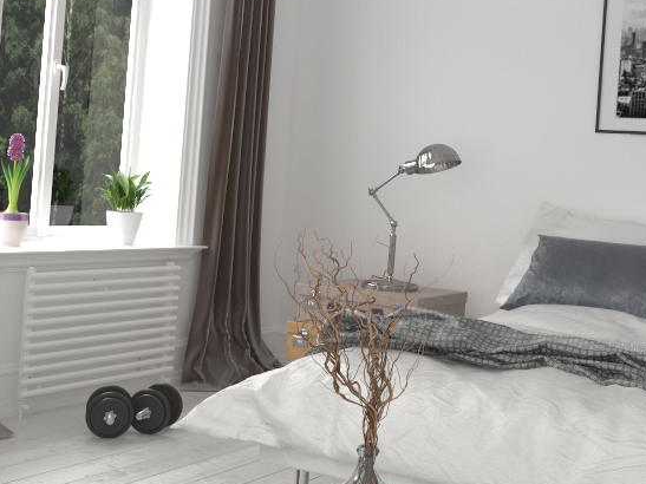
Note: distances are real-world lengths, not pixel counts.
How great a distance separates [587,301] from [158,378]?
2126 millimetres

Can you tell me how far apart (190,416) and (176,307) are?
2010mm

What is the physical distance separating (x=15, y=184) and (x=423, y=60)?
2117 mm

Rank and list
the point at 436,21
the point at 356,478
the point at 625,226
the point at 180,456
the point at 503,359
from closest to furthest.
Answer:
the point at 356,478 → the point at 503,359 → the point at 180,456 → the point at 625,226 → the point at 436,21

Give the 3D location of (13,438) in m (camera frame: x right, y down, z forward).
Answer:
(-1.15, 0.73, 4.12)

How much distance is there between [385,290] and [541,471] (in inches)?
90.9

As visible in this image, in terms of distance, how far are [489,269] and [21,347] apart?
2216 mm

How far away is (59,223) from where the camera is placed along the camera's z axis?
5.06 m

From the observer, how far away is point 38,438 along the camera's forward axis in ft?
13.6

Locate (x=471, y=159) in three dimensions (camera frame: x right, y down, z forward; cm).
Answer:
(76, -42, 527)

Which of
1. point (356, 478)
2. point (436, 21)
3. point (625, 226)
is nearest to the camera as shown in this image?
point (356, 478)

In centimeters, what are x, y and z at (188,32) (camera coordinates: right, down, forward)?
(-66, -103, 520)

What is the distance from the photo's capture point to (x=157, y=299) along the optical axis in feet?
16.3

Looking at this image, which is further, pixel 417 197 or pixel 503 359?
pixel 417 197

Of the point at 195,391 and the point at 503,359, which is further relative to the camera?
the point at 195,391

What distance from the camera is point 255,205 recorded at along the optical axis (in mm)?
5564

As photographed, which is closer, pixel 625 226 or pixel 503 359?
pixel 503 359

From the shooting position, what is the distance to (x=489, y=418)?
2751 mm

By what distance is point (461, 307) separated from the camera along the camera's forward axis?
5032 millimetres

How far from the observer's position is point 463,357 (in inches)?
128

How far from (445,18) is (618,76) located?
99cm

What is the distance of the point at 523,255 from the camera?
4.77 metres

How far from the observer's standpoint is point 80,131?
5.11 meters
